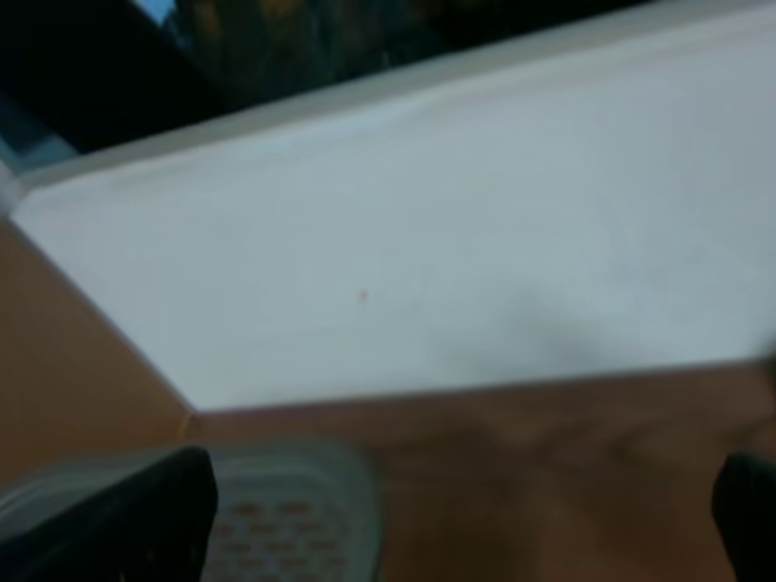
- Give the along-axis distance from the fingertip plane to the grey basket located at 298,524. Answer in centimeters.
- 15 cm along the approach axis.
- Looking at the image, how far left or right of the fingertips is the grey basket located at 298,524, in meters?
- Roughly 0.10 m to the left for the grey basket located at 298,524.
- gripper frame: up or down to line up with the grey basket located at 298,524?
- In the gripper's own frame, pointing straight at the grey basket located at 298,524 requires the gripper to move down.
